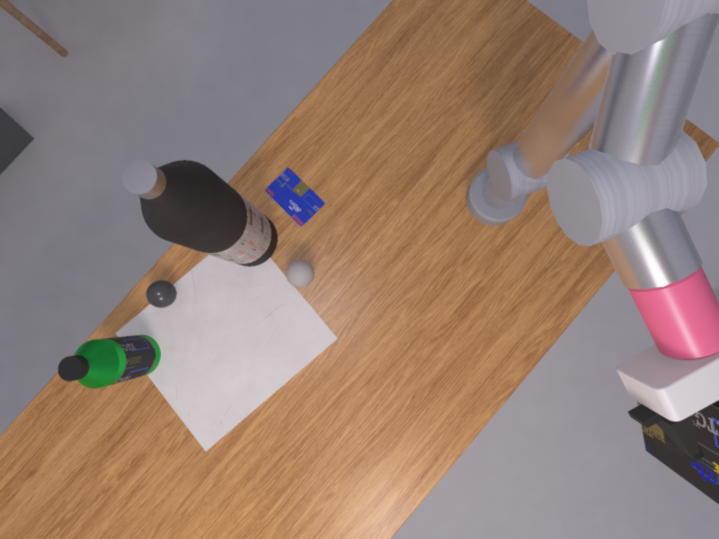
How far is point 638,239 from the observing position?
0.281 metres

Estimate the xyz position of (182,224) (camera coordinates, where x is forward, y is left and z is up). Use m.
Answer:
(0.408, 0.172, 0.044)

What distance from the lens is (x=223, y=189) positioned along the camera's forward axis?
1.428 ft

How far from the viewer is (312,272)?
62.7 cm

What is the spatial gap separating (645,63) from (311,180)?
1.616ft

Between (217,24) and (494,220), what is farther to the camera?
(217,24)

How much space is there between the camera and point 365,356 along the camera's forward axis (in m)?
0.641

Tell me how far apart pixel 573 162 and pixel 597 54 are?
3.26 inches

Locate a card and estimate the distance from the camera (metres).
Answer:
[295,197], 0.669 metres

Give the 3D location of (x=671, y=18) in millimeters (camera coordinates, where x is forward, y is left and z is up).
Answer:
(222, -166, 133)

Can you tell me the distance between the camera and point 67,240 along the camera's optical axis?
145.4 cm

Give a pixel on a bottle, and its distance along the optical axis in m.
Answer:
(110, 360), 0.541 m

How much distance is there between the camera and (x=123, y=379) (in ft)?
1.894

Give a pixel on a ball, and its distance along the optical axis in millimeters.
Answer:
[161, 294], 622 millimeters

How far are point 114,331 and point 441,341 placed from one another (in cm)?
51.3

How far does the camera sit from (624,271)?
0.300 metres

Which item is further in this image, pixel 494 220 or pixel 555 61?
pixel 555 61

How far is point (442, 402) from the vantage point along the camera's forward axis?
2.064ft

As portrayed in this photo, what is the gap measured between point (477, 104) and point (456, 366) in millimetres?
415

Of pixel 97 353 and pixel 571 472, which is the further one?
pixel 571 472
